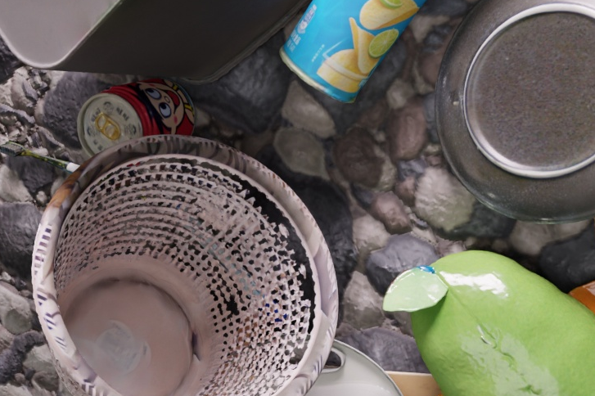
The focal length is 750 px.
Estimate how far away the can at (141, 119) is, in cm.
63.1
